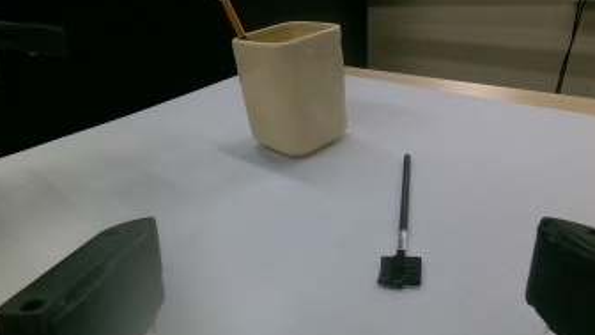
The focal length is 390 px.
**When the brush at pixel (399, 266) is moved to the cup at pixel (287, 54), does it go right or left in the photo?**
left

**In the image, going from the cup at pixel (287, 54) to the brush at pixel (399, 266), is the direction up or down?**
down

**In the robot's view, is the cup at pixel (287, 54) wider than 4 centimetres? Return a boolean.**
True

